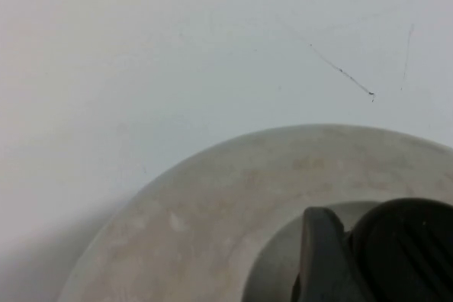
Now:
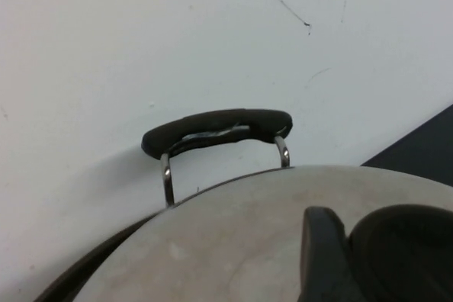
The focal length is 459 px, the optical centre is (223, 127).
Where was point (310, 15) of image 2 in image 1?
[373, 86]
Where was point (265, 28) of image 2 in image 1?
[336, 98]
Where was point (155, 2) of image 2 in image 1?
[254, 85]
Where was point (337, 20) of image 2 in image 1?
[396, 88]
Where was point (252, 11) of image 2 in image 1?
[326, 86]
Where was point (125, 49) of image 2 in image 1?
[229, 120]
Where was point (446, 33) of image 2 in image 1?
out of view
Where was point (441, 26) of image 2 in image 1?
out of view
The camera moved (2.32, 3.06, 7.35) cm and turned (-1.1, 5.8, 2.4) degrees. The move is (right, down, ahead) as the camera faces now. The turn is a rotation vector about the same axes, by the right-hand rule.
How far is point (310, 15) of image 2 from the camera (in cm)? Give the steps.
Match in image 1: (373, 86)
Lens distortion: small
Without the rotation = (373, 86) rotated by (1.1, -5.8, -2.4) degrees = (321, 73)
Shift in y = 73 - 15 = 58 px
Pixels from centre = 73 - 127 = -54 px
Depth = (focal length * move down - pixels from centre * move ahead) / shift = (459 * 3.06 - (-54) * 7.35) / 58 = (1404.54 - (-396.9)) / 58 = 1801.44 / 58 = 31.1 cm
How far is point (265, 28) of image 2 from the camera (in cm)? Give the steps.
Match in image 1: (336, 98)
Lens distortion: small
Without the rotation = (336, 98) rotated by (1.1, -5.8, -2.4) degrees = (286, 86)
Shift in y = 86 - 28 = 58 px
Pixels from centre = 86 - 127 = -41 px
Depth = (focal length * move down - pixels from centre * move ahead) / shift = (459 * 3.06 - (-41) * 7.35) / 58 = (1404.54 - (-301.35)) / 58 = 1705.89 / 58 = 29.4 cm
